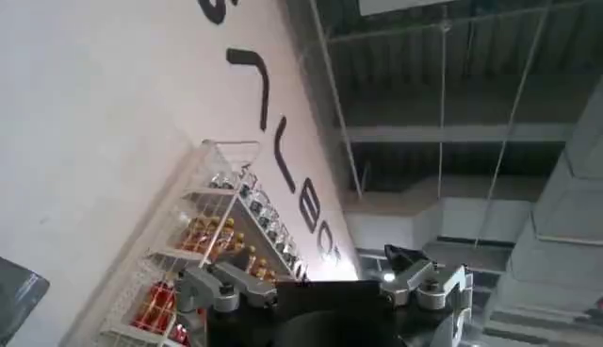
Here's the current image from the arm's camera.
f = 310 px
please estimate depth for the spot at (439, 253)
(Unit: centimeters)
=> about 444.7cm
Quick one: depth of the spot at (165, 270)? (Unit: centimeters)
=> about 75.1cm
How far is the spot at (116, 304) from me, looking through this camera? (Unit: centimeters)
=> about 65.8cm
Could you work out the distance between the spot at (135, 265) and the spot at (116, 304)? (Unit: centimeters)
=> about 8.4cm
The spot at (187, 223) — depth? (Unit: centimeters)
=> about 81.6cm
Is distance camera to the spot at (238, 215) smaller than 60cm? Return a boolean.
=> false
